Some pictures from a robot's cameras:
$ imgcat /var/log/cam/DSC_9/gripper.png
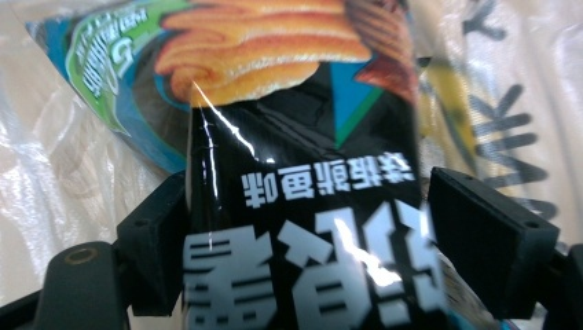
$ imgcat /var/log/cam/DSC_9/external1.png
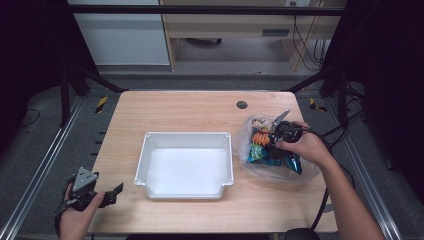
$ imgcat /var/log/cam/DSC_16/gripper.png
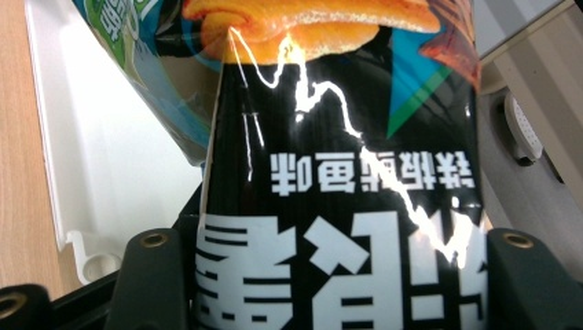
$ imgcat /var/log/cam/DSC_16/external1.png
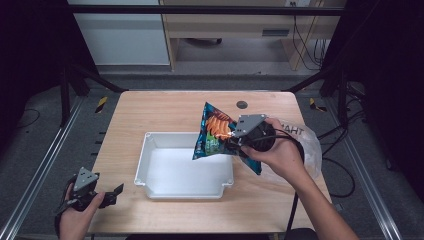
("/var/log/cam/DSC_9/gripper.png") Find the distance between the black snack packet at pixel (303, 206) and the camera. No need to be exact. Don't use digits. Fifty-seven millimetres
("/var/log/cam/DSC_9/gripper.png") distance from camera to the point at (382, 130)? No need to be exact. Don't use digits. Sixty-six millimetres
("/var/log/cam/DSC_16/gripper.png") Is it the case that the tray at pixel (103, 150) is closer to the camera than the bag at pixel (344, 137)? No
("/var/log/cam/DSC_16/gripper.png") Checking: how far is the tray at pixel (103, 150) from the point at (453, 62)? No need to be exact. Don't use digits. Two hundred ninety-one millimetres
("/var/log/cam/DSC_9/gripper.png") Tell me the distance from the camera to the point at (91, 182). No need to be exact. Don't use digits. One hundred forty-nine millimetres
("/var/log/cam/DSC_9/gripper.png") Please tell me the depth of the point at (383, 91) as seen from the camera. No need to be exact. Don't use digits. Seventy-three millimetres
